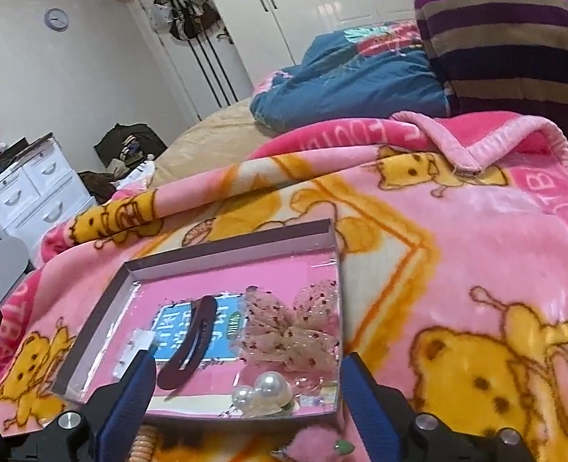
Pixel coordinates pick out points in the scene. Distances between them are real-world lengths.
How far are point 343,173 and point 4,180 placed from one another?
1442mm

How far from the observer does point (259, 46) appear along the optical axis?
230.4 cm

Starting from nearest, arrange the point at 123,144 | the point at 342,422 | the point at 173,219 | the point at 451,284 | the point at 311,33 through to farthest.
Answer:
the point at 342,422 → the point at 451,284 → the point at 173,219 → the point at 123,144 → the point at 311,33

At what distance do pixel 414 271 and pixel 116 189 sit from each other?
5.465 ft

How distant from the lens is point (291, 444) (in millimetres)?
172

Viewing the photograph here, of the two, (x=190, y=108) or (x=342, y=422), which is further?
(x=190, y=108)

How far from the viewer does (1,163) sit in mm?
1061

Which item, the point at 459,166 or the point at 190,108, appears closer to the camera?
the point at 459,166

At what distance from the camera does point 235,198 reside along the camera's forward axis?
1.811ft

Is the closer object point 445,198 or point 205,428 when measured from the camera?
point 205,428

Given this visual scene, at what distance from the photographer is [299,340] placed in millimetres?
238

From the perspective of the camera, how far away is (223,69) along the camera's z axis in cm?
291.6

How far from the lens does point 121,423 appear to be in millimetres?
71

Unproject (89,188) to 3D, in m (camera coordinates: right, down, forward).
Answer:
(-1.067, -0.275, 1.520)

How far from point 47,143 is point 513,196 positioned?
5.959 ft

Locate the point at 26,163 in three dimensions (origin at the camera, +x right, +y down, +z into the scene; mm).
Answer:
(-1211, -383, 1136)

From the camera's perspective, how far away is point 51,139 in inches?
50.99

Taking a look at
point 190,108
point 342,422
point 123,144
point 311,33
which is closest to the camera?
point 342,422

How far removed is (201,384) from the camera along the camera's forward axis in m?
0.260

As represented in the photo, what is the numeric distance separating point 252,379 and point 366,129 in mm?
426

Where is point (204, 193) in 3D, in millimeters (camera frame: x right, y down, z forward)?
(-133, -66, 527)

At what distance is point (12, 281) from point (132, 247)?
3.060 ft

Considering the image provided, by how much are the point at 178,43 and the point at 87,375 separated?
339.1 cm
